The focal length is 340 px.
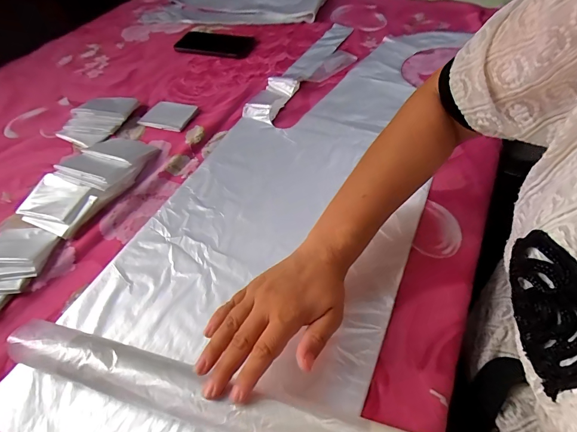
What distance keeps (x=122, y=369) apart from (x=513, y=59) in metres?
0.388

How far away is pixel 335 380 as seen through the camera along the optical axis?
0.299 meters

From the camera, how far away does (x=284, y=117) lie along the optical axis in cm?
54.4

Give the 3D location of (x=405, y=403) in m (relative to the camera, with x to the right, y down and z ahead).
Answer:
(0.100, 0.160, 0.290)

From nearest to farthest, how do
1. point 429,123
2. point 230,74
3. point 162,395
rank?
point 162,395, point 429,123, point 230,74

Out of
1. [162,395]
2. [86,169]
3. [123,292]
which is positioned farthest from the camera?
[86,169]

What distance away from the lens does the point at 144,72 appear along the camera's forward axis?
637 mm

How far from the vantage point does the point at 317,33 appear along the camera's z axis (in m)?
0.719

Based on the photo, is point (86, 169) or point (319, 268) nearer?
point (319, 268)

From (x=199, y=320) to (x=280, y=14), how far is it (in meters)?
0.708

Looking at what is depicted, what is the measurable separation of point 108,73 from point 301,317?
654 millimetres

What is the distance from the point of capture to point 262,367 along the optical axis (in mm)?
253

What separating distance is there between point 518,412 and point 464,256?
149mm

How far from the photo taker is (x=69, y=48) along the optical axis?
0.730m

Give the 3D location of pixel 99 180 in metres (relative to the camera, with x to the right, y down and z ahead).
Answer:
(-0.240, -0.045, 0.433)

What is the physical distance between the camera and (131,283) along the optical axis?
37.2 centimetres

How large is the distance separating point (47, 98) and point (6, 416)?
1.751ft

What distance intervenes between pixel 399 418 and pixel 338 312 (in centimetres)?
10.5

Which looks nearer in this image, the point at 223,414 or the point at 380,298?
the point at 223,414

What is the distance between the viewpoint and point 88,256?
39.5 cm

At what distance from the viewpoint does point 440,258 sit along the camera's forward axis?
0.374 metres

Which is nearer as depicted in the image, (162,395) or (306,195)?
(162,395)

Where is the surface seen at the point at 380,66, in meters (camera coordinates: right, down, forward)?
(0.167, -0.271, 0.616)
